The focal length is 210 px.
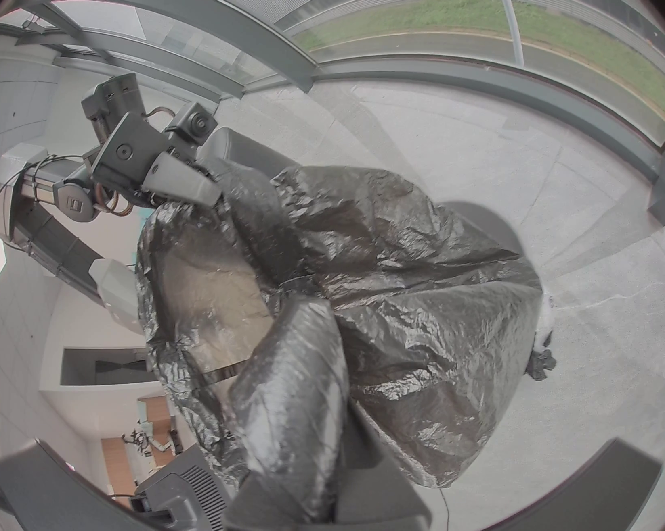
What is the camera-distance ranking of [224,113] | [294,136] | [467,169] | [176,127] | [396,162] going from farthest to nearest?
[224,113], [294,136], [396,162], [467,169], [176,127]

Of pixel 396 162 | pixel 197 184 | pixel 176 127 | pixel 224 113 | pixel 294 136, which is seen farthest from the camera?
pixel 224 113

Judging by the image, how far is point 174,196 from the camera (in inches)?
3.83

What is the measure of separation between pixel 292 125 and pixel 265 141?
10.83 inches

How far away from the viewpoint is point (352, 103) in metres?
0.74

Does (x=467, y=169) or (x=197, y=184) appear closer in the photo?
(x=197, y=184)

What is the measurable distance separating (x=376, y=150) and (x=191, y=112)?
64.4 cm

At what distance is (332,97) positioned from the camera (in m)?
0.82

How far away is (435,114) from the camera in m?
0.52

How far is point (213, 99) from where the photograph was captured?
92.23 inches

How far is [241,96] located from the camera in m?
1.74

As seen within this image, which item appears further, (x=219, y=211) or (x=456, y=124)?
(x=456, y=124)

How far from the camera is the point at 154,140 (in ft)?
0.33

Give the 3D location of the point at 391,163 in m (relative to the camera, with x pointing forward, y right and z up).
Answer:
(0.608, 0.186, 0.319)

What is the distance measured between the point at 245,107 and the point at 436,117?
1.88 metres

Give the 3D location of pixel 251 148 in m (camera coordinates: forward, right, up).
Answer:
(0.402, -0.173, 0.255)

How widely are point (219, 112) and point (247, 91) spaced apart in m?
1.11

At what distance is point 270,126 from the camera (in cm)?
117.6

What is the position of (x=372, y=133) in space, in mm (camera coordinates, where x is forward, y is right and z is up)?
(665, 144, 467)

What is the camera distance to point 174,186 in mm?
94

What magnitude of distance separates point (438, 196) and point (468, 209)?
25.5cm

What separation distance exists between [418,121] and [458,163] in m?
0.20

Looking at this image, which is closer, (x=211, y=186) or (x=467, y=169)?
(x=211, y=186)
